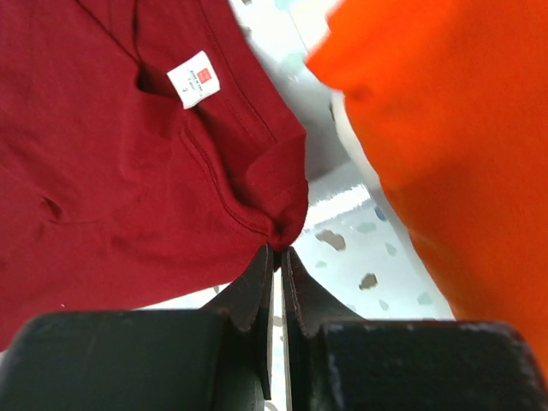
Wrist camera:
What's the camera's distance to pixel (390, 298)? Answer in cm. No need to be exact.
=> 21 cm
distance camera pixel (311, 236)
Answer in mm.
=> 215 mm
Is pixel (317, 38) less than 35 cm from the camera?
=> Yes
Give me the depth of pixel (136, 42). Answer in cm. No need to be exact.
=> 20 cm
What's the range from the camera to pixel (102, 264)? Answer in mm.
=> 301 mm
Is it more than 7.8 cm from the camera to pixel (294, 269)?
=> Yes
